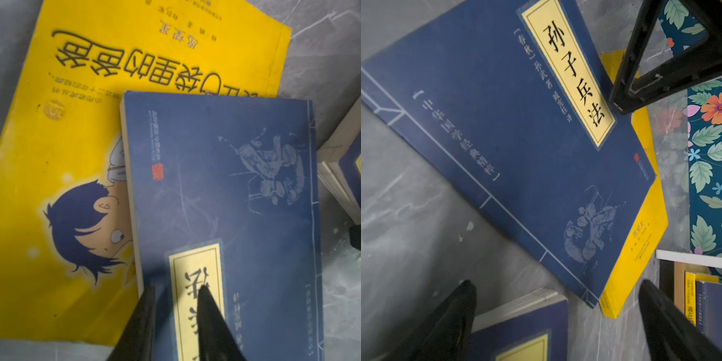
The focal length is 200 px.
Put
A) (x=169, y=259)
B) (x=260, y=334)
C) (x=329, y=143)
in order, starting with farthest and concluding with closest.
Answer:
(x=329, y=143)
(x=260, y=334)
(x=169, y=259)

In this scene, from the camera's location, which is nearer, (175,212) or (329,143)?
(175,212)

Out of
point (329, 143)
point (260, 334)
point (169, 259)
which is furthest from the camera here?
point (329, 143)

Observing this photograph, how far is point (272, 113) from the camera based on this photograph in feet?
0.412

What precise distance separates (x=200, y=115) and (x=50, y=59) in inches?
3.15

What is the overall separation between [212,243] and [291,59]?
14.8cm

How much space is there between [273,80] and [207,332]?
0.144m

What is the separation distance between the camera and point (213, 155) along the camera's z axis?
0.353 ft

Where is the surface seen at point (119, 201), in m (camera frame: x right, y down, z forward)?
(-0.035, 0.011, 0.113)

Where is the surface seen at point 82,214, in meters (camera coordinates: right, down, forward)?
(-0.052, 0.017, 0.107)

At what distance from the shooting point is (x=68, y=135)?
0.105 metres

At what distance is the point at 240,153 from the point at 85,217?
9.1cm

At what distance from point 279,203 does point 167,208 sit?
77 mm

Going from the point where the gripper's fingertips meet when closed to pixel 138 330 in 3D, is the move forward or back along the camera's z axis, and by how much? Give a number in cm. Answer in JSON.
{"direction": "back", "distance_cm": 2.7}

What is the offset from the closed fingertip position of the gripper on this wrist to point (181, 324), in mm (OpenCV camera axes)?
(3, 16, 7)

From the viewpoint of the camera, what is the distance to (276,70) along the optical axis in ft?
0.459

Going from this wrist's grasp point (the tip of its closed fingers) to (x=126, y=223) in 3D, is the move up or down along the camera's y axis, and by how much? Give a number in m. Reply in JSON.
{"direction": "up", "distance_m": 0.029}

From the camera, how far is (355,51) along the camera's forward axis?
0.172 meters

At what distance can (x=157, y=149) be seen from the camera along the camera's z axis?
0.095 metres

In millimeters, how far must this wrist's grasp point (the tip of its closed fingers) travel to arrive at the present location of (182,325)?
19

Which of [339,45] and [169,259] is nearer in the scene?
[169,259]

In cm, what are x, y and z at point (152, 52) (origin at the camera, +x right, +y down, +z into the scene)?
(-1.6, -6.9, 11.8)

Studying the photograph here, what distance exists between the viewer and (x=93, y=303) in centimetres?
10.8

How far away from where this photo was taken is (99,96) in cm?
11.0

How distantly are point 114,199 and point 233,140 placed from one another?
7.3cm

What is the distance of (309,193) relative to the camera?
0.463ft

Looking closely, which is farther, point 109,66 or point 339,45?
point 339,45
